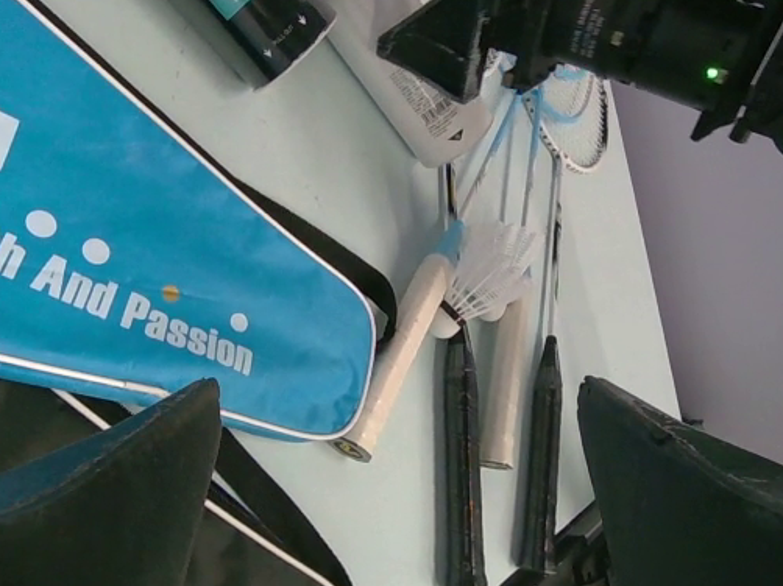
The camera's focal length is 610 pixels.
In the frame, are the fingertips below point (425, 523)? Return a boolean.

False.

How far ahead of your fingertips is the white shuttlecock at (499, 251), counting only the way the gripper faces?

About 26.6 cm.

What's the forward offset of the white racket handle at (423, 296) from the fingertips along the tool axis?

About 20.3 cm.

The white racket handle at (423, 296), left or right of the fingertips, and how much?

1.5 cm to the right.

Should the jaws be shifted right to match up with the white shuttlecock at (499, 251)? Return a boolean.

True

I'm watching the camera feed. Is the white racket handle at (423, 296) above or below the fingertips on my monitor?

Above.

